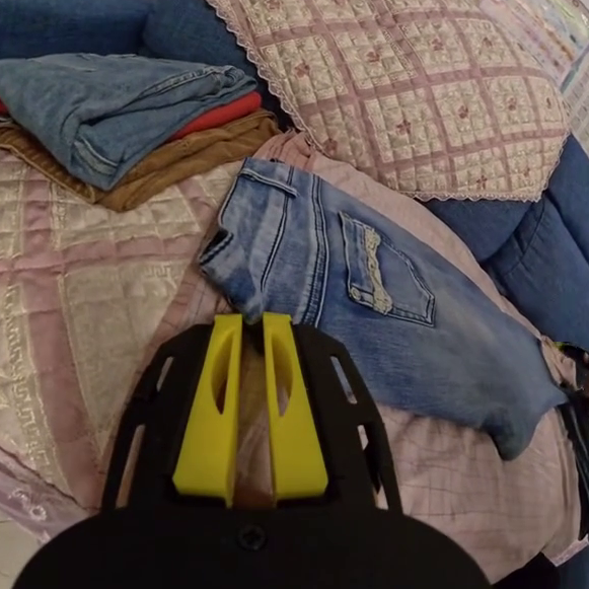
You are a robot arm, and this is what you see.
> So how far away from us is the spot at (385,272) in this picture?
39.5 cm
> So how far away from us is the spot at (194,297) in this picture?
23.1 cm
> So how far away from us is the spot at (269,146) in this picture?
51.8 cm
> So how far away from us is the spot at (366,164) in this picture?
68.1 cm
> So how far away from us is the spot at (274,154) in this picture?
50.1 cm
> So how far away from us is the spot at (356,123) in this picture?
62.3 cm
